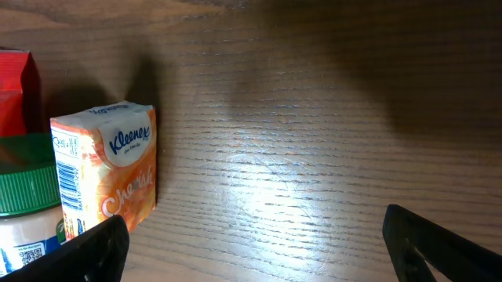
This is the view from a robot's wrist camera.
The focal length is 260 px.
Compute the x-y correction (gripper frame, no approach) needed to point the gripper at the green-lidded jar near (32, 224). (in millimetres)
Left: 113 mm / down: 24 mm
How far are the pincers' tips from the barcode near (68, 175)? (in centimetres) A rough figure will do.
~9 cm
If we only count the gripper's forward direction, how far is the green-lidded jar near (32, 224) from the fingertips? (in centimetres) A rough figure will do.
~3 cm
